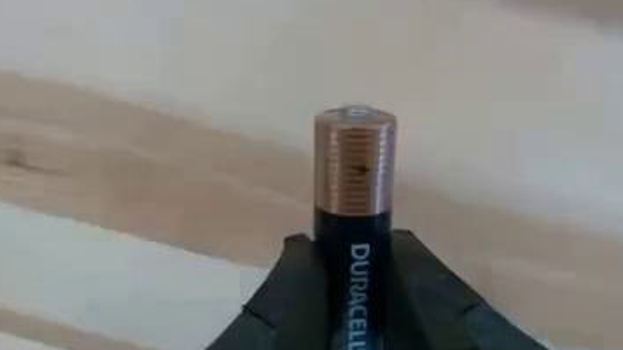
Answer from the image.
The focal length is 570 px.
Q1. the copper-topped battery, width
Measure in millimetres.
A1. 13 mm

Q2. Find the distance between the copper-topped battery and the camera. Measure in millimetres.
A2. 92 mm

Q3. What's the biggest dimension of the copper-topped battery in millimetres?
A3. 19 mm

